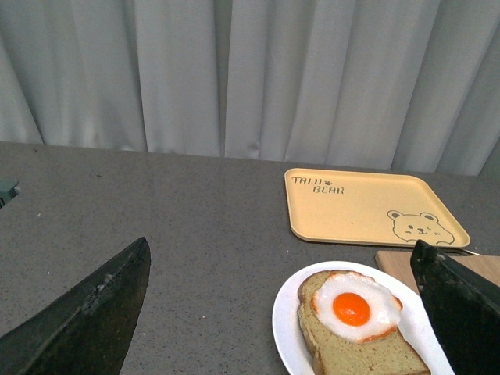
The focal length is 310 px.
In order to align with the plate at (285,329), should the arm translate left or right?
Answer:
right
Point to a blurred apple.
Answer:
not in view
